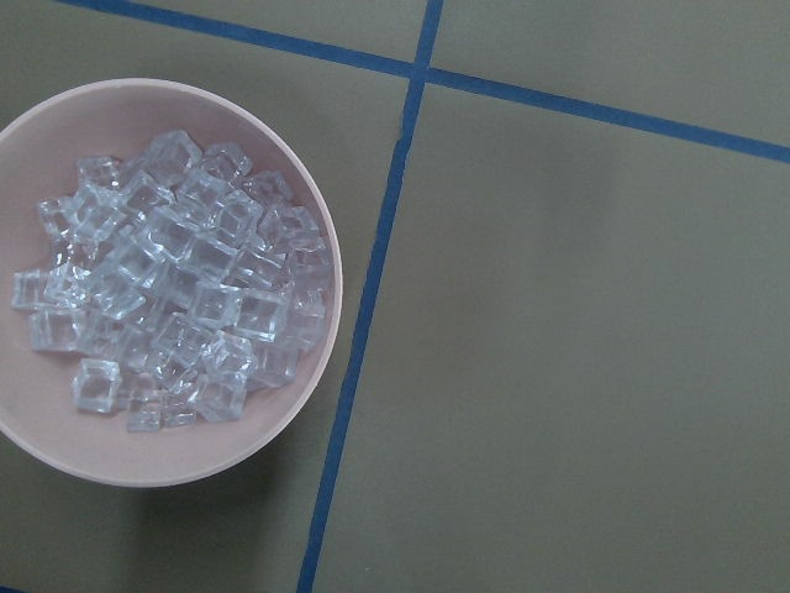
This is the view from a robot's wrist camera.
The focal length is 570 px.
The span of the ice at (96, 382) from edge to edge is 26 millimetres.
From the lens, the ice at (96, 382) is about 332 millimetres away.
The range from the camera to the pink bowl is 303 millimetres.
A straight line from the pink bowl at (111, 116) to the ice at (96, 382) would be 150 millimetres long.
